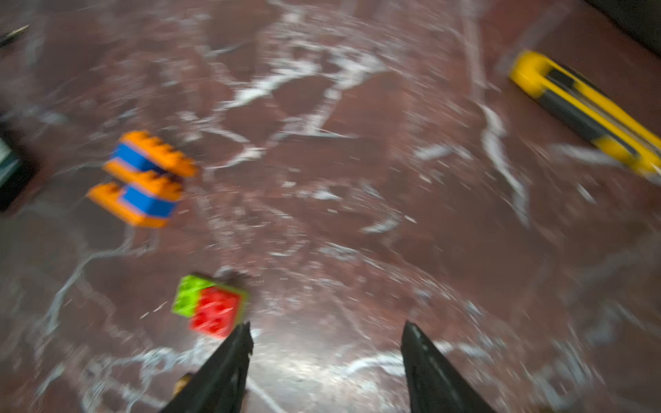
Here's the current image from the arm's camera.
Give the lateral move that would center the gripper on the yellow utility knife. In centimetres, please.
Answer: My estimate is 22.6 cm right.
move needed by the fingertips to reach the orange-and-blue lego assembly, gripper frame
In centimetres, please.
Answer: The fingertips need to go 18.0 cm left, 0.5 cm up and 15.0 cm forward.
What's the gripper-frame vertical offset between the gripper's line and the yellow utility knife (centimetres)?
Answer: You need 6.7 cm up.
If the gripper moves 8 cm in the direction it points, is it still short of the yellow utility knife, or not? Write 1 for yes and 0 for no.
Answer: 1
